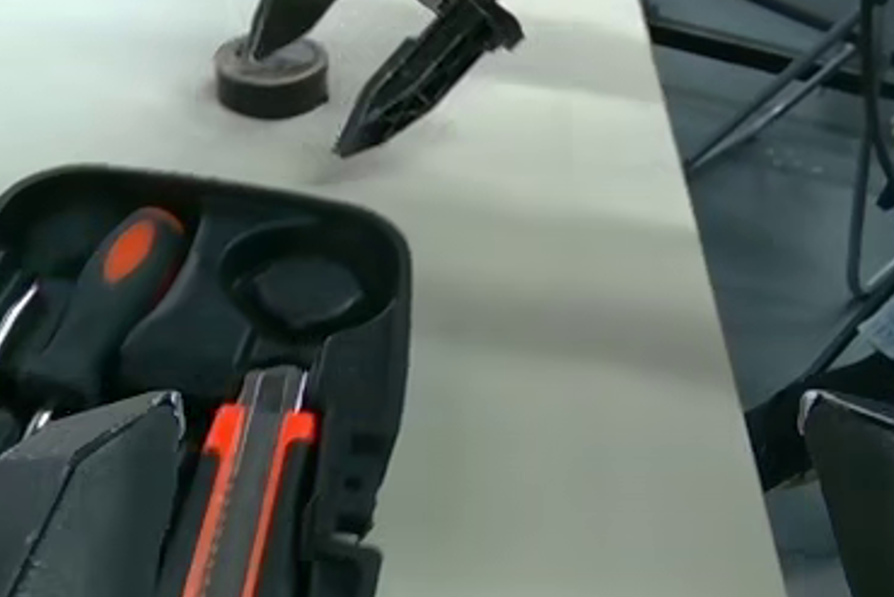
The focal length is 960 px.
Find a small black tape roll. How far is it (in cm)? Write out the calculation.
Pixel: (274, 73)
Edge pixels: (216, 79), (327, 75)
Size in the image = sqrt((327 - 216)^2 + (79 - 75)^2) = 111 px
Physical size ≈ 4.7 cm
Depth = focal length * physical size / size in the image = 960 * 4.7 / 111 = 40.6 cm
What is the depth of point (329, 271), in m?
0.32
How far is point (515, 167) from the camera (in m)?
0.40
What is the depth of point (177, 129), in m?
0.38
